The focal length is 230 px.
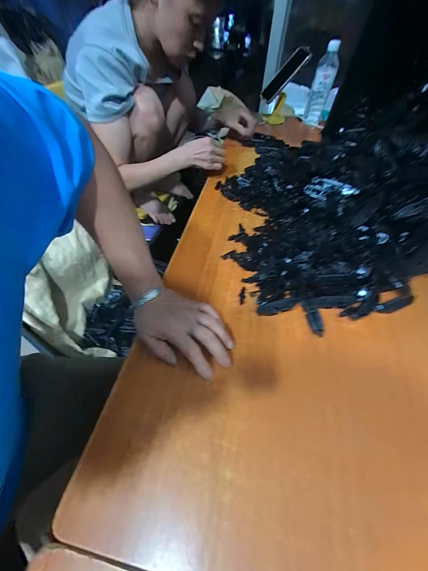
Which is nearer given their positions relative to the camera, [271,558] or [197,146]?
[271,558]

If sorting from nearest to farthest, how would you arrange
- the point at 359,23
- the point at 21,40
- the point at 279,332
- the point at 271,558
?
the point at 271,558 < the point at 279,332 < the point at 359,23 < the point at 21,40

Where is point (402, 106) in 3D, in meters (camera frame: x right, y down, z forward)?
(0.541, -0.514, 0.649)

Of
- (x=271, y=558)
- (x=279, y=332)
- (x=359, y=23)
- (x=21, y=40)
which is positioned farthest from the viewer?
(x=21, y=40)

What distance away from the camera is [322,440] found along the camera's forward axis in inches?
11.17

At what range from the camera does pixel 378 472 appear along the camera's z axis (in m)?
0.264

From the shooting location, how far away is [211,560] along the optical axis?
0.220 meters

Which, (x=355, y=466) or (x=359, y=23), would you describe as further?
(x=359, y=23)

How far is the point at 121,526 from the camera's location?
0.231m

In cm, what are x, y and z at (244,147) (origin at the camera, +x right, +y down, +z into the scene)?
(10.0, -45.8, 74.8)

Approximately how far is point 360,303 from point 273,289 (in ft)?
0.511

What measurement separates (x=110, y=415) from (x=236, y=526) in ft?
0.609

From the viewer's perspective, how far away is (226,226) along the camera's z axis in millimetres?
512

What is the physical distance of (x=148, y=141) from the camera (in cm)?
63.5

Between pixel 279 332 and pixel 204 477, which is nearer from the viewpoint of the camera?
pixel 204 477

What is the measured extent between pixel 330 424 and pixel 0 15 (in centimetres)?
285.4

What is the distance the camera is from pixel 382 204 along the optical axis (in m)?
0.399

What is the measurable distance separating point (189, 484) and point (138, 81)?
797mm

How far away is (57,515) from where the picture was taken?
9.14 inches

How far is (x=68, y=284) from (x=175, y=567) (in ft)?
2.943

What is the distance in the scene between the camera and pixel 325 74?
786 mm

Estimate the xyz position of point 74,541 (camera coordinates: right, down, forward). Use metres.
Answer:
(-0.138, 0.253, 0.223)

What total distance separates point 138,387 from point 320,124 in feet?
3.619
